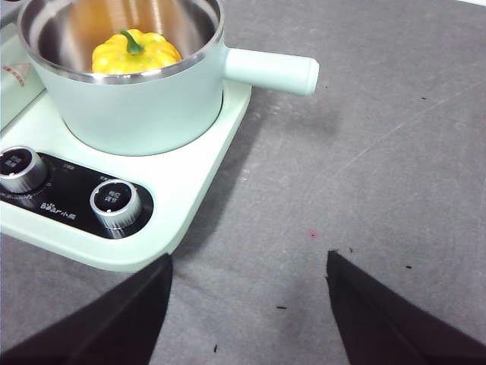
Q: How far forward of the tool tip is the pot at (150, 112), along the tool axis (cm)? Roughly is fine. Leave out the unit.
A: 16
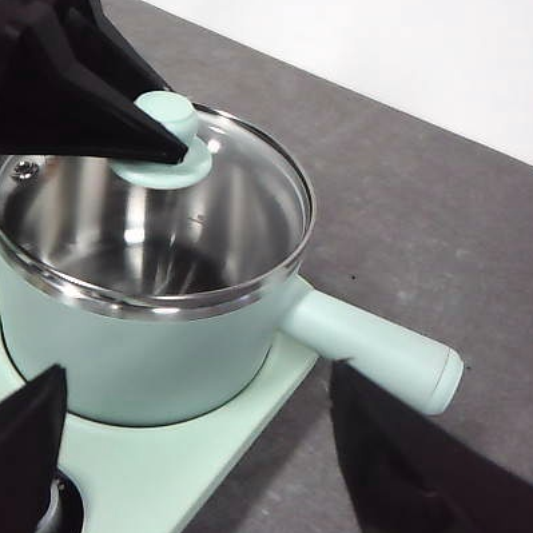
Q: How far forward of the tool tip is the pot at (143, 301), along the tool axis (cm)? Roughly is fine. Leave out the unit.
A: 11
